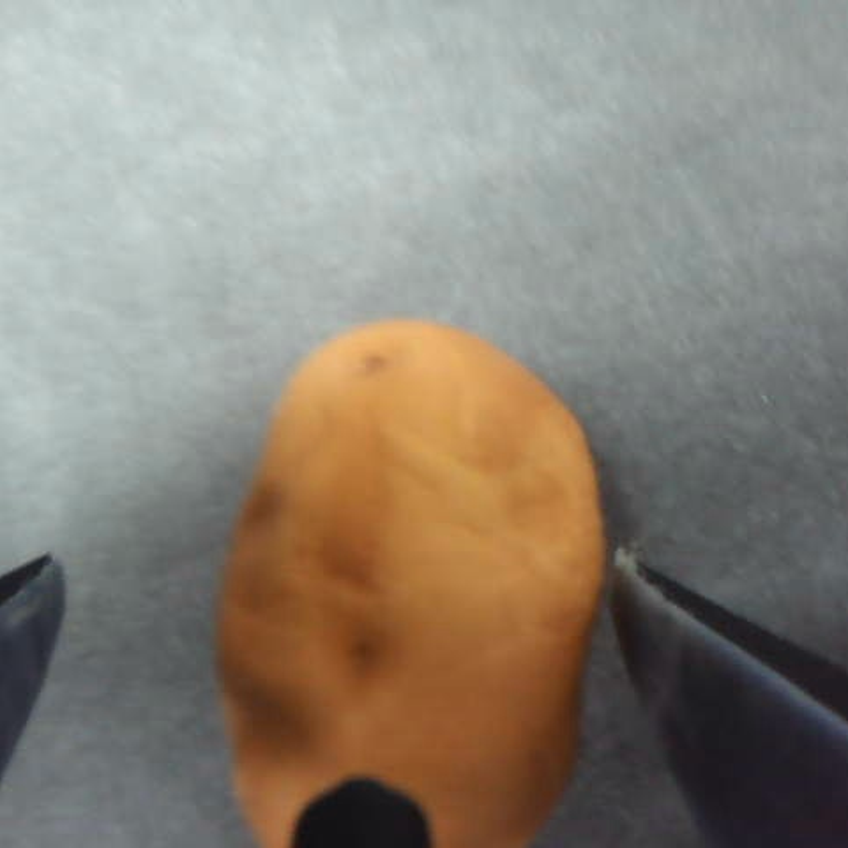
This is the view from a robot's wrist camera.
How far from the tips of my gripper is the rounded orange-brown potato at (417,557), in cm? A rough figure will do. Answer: 3 centimeters
